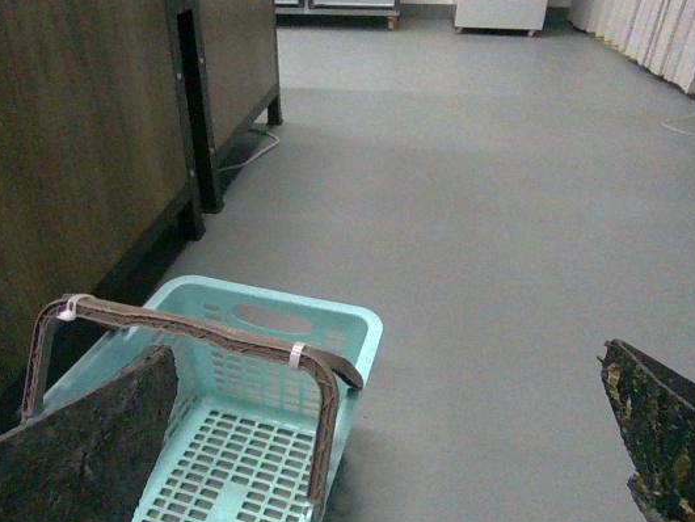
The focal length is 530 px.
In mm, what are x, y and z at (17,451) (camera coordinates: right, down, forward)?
(-42, 24, 66)

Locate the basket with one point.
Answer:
[345, 346]

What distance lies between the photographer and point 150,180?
89.2 cm

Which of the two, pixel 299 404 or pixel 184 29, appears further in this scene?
pixel 184 29

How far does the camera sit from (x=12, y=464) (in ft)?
0.214

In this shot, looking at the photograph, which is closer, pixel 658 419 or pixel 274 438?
pixel 658 419

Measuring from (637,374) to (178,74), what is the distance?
3.316ft

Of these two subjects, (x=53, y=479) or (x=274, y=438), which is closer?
(x=53, y=479)

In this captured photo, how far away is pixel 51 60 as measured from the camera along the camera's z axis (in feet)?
2.018

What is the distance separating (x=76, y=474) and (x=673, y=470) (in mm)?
91

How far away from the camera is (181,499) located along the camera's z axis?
613 millimetres

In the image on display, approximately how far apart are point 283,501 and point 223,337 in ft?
0.977

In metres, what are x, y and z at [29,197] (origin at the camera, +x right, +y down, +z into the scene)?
(-0.369, -0.074, 0.591)

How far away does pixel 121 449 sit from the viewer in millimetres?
83

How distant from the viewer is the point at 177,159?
1002 millimetres

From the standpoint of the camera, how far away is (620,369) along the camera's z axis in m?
0.096

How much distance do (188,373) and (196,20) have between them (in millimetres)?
685

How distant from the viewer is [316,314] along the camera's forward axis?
626 mm
